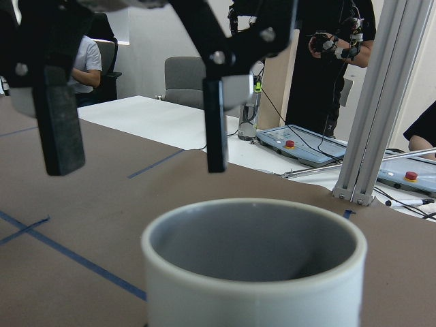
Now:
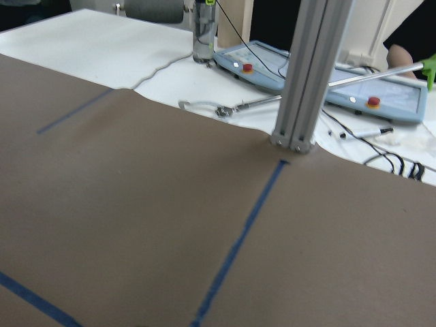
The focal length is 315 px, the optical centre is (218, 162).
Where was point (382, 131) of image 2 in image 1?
[424, 201]
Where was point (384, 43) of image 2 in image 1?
[404, 133]
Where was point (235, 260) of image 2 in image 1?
hidden
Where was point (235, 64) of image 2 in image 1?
[277, 141]
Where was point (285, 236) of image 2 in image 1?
[367, 269]
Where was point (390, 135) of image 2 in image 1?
[432, 205]
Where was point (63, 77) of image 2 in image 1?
[141, 139]
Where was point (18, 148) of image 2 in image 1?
[114, 187]
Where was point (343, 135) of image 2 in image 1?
[388, 203]
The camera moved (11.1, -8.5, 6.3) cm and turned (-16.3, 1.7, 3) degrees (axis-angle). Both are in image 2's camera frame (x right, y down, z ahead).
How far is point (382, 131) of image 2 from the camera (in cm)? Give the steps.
Match in image 1: (424, 201)
Lens distortion: small
Without the rotation = (424, 201) rotated by (16.3, -1.7, -3) degrees = (412, 100)
Parallax in y = 100 - 131 = -31 px
Pixels from centre = 100 - 162 = -62 px
Depth = (focal length * move down - pixels from centre * move ahead) / parallax = (315 * (-8.5) - (-62) * 6.3) / (-31) = (-2677.5 - (-390.6)) / (-31) = -2286.9 / (-31) = 73.8 cm
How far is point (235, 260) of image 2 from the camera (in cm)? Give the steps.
Match in image 1: hidden, so can't triangulate
Depth by eye ~ 36.9 cm
